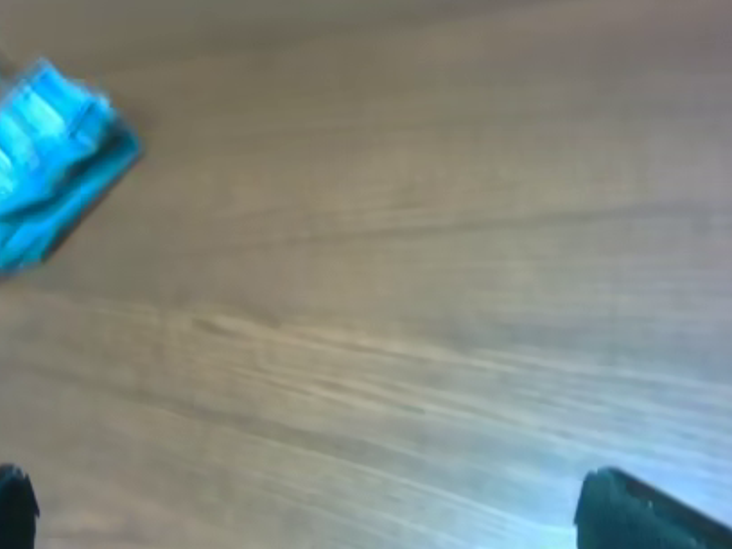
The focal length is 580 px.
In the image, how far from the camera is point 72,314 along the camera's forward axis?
1.646 feet

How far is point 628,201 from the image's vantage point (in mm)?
392

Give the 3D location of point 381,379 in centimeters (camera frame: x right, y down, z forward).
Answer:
(0.9, 6.6, 36.9)

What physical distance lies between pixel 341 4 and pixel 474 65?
18.4 cm

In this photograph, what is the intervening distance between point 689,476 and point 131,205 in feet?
1.683

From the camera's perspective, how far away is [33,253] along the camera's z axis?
1.842 feet

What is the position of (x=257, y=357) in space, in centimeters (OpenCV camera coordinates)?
(-7.8, 5.9, 40.8)

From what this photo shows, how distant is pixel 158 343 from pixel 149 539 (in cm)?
15.1

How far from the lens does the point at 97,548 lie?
35.7 centimetres

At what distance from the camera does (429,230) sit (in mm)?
429

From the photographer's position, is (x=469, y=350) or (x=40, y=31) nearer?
(x=469, y=350)

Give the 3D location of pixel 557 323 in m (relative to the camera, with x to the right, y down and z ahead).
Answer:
(0.112, 0.029, 0.356)

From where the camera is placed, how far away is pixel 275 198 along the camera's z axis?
507mm

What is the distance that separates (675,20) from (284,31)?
0.397 m

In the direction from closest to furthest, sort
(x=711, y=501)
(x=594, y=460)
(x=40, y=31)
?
(x=711, y=501) < (x=594, y=460) < (x=40, y=31)

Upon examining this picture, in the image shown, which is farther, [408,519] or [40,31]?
[40,31]

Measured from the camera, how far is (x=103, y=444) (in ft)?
1.332

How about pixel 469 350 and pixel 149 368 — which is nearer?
pixel 469 350

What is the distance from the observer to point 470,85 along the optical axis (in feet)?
1.683

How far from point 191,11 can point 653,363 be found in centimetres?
62.7

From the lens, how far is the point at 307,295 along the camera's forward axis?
0.428 m

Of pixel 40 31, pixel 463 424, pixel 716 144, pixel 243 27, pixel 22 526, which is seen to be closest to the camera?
pixel 22 526

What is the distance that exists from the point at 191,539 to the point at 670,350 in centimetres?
29.5
